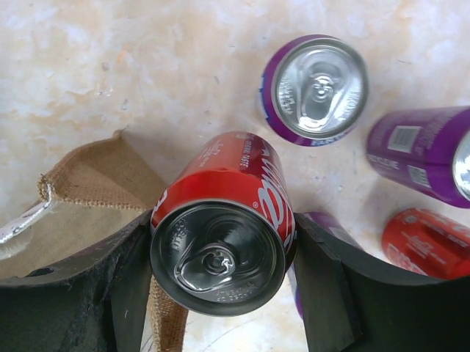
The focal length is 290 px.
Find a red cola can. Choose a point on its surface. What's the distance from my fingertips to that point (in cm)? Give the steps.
Where the fingertips would meet: pixel (227, 217), depth ~ 14.9 cm
Red cola can: pixel (222, 225), depth ~ 10.7 cm
Forward = object depth - fingertip depth = 10.7 - 14.9 = -4.2 cm
Right of the fingertips ~ -0.1 cm
Down from the fingertips ~ -0.3 cm
Total distance = sqrt(forward**2 + right**2 + down**2) = sqrt((-4.2)**2 + (-0.1)**2 + (-0.3)**2) = 4.2 cm
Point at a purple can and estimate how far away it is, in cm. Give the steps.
Position in the image: (313, 89)
Opposite edges: (288, 140), (338, 40)
Span in pixels = sqrt((338 - 288)**2 + (140 - 40)**2) = 112 px
True span ~ 6.1 cm
Depth = focal length * true span / span in pixels = 290 * 6.1 / 112 = 15.8 cm
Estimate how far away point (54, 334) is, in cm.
6.0
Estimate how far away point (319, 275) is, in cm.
9.5
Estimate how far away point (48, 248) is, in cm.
25.9
